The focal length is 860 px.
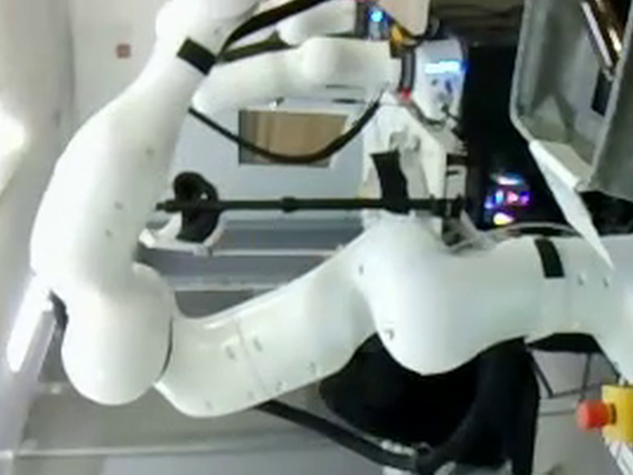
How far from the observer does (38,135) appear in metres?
5.304

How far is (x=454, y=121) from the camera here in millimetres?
1858

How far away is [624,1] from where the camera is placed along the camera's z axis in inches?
27.19

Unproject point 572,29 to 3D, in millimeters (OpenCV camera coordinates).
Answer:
(241, -204, 789)

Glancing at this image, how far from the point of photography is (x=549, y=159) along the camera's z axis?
29.34 inches

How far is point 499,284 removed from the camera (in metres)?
0.860

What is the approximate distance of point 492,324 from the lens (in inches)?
34.02

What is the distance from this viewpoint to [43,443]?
4.380 meters

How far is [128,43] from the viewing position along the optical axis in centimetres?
600.2

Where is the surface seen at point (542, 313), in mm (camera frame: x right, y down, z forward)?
(235, 78, 876)

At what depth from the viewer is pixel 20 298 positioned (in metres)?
4.904

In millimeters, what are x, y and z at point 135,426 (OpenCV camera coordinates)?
(-992, 1001, 4522)
